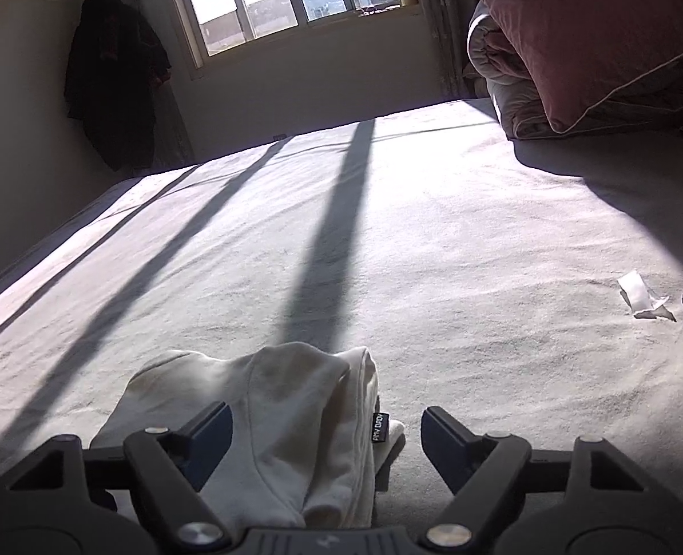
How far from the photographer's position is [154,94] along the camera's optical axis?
88.58 inches

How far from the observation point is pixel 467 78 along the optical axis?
1.937m

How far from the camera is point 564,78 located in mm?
531

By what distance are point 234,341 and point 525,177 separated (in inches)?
16.81

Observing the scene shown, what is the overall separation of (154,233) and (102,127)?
5.752ft

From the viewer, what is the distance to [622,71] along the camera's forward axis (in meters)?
0.467

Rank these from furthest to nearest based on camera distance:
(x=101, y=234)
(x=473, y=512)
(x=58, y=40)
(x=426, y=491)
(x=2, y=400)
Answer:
1. (x=58, y=40)
2. (x=101, y=234)
3. (x=2, y=400)
4. (x=426, y=491)
5. (x=473, y=512)

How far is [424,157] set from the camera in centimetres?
73.5

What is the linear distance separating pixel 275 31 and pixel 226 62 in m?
0.350

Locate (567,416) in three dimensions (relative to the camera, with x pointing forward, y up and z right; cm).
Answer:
(20.3, -7.5, 12.6)

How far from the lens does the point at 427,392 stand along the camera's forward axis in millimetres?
255

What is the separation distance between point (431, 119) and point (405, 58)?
4.333ft

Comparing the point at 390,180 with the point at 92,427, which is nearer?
the point at 92,427

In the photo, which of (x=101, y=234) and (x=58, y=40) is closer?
(x=101, y=234)

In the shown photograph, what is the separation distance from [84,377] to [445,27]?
2180mm

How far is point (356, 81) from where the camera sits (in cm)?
223.1

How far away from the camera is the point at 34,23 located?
1.640 m

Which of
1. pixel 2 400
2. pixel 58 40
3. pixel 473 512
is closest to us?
pixel 473 512

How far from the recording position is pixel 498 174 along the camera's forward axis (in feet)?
1.841

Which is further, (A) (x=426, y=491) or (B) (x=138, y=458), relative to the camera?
(A) (x=426, y=491)

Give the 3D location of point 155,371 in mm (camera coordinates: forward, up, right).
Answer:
(269, -64, -128)

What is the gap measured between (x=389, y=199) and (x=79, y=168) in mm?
2201

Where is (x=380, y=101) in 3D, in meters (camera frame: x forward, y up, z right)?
(2.258, 0.995, 0.222)
